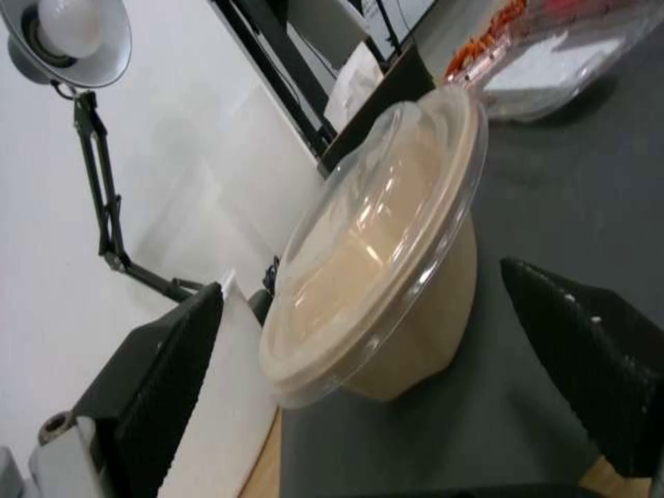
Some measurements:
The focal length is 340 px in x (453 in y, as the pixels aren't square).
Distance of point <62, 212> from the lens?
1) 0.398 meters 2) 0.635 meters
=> 2) 0.635 meters
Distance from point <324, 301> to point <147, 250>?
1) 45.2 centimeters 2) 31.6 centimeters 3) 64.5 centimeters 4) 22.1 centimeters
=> 3) 64.5 centimeters
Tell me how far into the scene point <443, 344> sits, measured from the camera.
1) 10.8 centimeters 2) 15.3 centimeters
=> 2) 15.3 centimeters
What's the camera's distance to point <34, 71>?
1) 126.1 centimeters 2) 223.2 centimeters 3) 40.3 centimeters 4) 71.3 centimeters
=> 3) 40.3 centimeters
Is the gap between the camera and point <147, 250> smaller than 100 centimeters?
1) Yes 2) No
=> 1) Yes
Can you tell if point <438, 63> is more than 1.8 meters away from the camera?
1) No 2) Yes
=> 2) Yes
